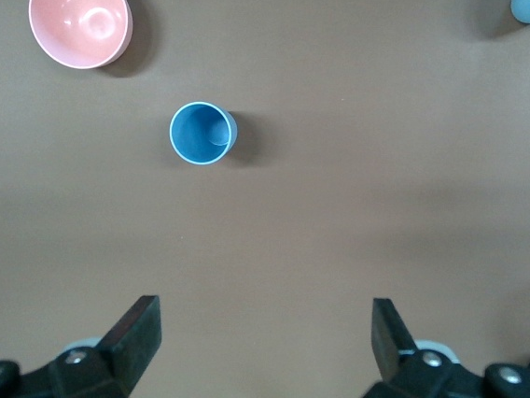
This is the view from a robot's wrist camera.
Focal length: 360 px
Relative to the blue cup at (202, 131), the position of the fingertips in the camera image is lower.
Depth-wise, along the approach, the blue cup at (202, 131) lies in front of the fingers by 0.397 m.
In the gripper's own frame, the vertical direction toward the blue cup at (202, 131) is up.
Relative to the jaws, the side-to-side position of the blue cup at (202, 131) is 0.123 m left.
